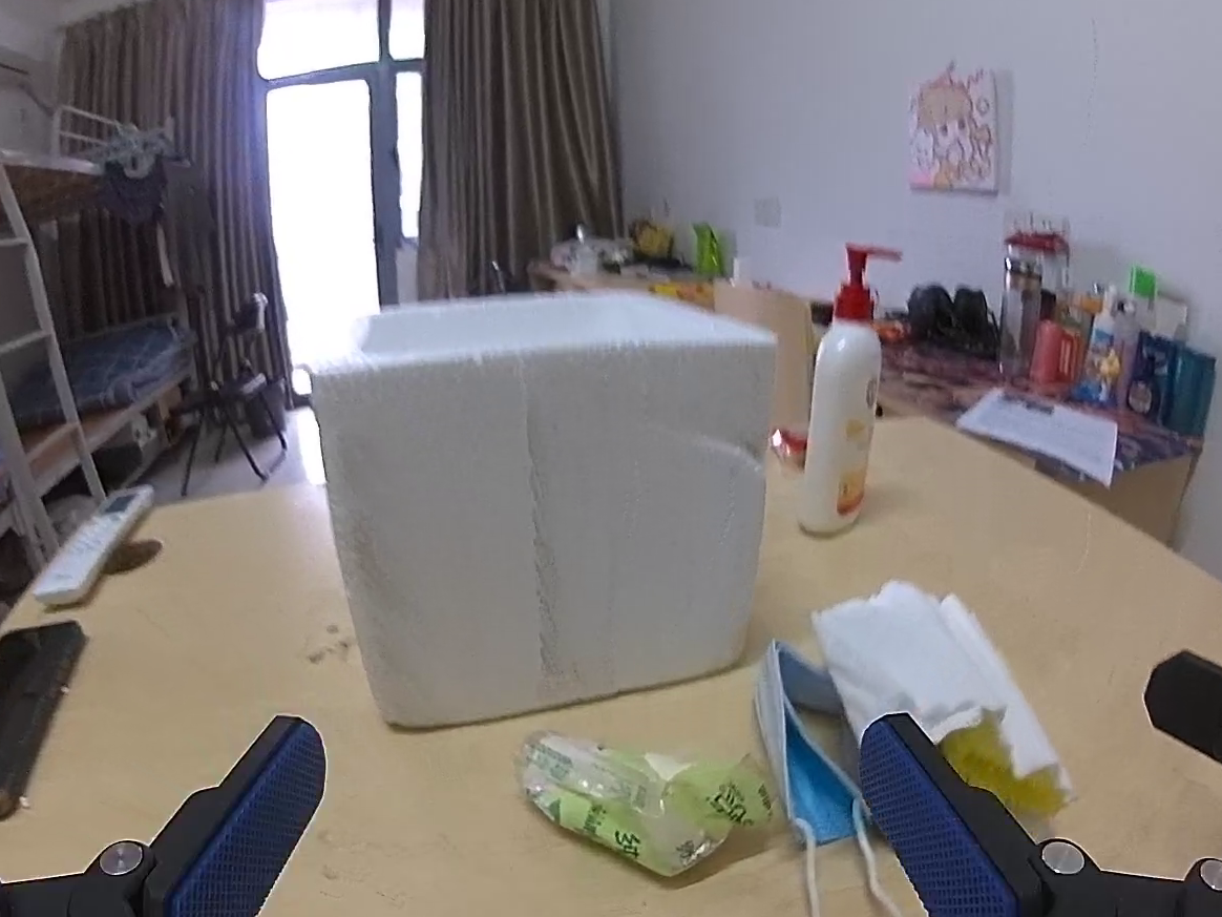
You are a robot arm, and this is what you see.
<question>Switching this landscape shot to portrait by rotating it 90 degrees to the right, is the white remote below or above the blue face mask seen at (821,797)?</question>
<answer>above</answer>
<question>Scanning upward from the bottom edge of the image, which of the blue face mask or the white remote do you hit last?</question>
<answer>the white remote</answer>
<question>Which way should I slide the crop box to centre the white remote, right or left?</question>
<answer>left</answer>
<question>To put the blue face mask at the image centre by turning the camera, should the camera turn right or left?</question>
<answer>right</answer>
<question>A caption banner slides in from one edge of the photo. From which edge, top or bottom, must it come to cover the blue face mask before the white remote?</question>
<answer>bottom</answer>
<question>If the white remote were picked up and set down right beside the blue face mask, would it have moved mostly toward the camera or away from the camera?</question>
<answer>toward the camera</answer>
